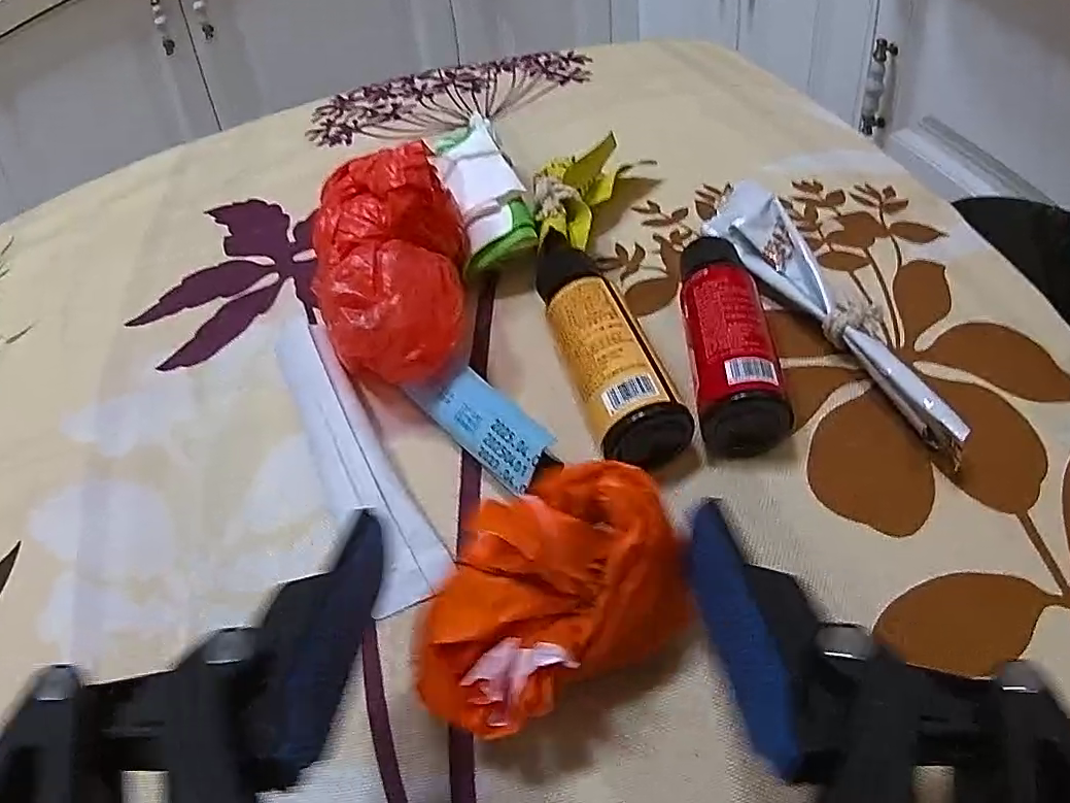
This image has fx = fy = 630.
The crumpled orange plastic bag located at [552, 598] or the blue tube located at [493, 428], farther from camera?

The blue tube

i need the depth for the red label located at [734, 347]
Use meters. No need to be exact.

0.15 meters

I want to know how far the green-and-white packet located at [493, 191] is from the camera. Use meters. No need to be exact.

0.21 meters

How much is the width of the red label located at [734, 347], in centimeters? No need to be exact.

2 centimeters

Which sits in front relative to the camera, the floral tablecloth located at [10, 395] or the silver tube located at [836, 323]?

The silver tube

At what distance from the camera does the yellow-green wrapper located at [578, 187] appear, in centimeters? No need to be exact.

23 centimeters

